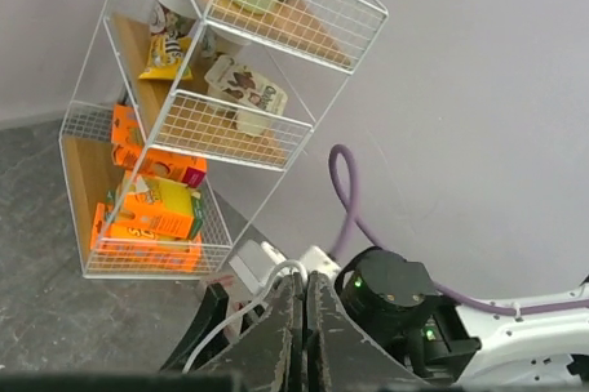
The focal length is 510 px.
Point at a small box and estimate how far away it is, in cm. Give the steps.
Position in the image: (159, 206)
Edges: (153, 231), (166, 179)
Apparent size = sqrt((166 - 153)**2 + (231 - 179)**2) = 54 px
Physical size ~ 8.2 cm
Distance from the camera = focal length * physical size / apparent size = 510 * 8.2 / 54 = 77.4 cm
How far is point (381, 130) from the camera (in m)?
0.83
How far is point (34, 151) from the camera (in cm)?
80.5
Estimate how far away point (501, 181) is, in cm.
77.8
